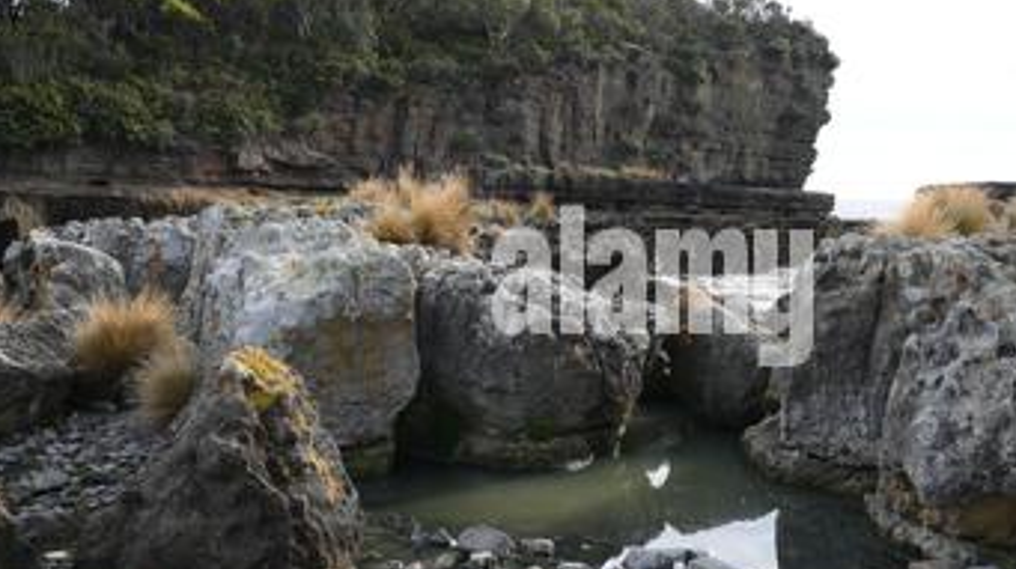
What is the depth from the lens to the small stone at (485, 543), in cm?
725.8
